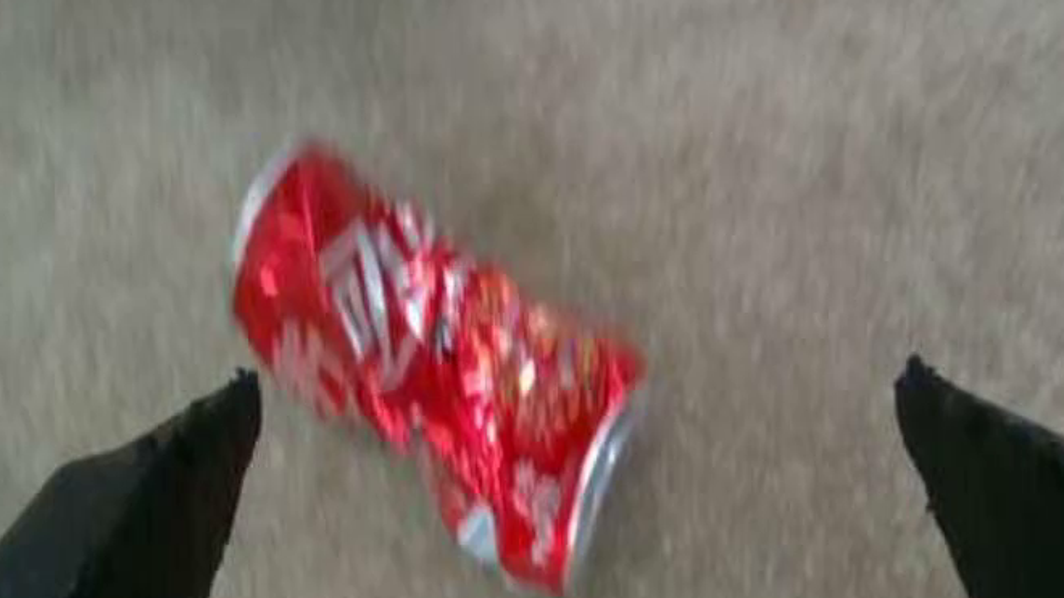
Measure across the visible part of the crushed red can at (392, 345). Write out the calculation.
Physical size: about 12.3 cm
Opposite edges: (234, 241), (607, 486)
Size in pixels = sqrt((607 - 234)^2 + (486 - 241)^2) = 446 px
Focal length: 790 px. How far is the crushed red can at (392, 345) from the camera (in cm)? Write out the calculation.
Depth = focal length * physical size / size in pixels = 790 * 12.3 / 446 = 21.8 cm
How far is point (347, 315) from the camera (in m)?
0.23
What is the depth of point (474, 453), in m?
0.23
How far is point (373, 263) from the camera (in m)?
0.24
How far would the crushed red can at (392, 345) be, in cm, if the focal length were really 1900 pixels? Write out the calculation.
Depth = focal length * physical size / size in pixels = 1900 * 12.3 / 446 = 52.4 cm
